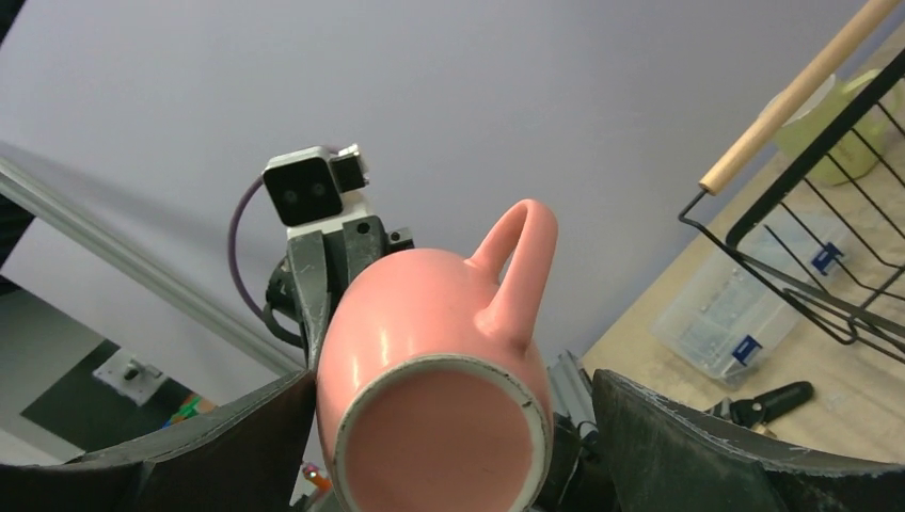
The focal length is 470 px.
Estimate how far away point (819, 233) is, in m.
0.468
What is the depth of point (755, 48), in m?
0.644
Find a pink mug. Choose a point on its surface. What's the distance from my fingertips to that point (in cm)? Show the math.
Where the fingertips would meet: at (453, 376), depth: about 14.6 cm
Pink mug: at (434, 413), depth: about 11.1 cm
Forward = object depth - fingertip depth = 11.1 - 14.6 = -3.5 cm
Right of the fingertips: about -0.4 cm
Down from the fingertips: about 0.0 cm
Distance = sqrt(forward^2 + right^2 + down^2) = sqrt((-3.5)^2 + (-0.4)^2 + 0.0^2) = 3.5 cm
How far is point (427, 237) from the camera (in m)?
0.715
